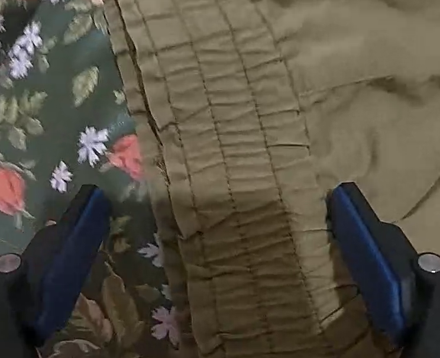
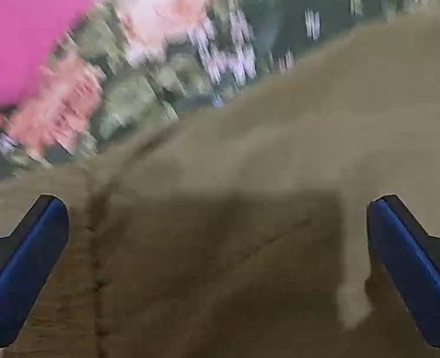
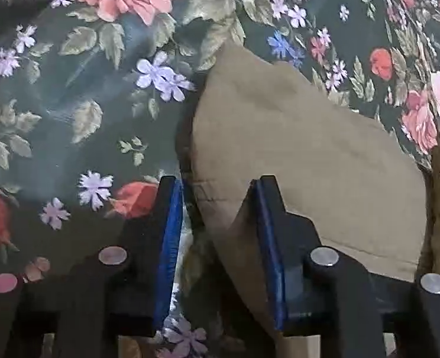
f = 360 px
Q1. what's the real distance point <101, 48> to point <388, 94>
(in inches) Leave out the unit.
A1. 8.0

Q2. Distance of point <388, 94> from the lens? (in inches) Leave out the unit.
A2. 9.7

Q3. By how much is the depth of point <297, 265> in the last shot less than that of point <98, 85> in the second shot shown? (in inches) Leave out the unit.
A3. 3.3

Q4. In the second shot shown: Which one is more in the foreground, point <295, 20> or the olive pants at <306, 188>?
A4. olive pants at <306, 188>

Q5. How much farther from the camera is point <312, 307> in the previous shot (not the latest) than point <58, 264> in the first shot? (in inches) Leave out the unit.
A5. 1.8

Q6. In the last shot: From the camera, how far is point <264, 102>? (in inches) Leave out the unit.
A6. 6.3

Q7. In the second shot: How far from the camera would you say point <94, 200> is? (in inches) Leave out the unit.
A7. 5.2

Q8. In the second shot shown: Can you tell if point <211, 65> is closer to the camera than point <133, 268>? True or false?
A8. false

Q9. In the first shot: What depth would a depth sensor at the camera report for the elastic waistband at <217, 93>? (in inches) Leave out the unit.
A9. 4.8

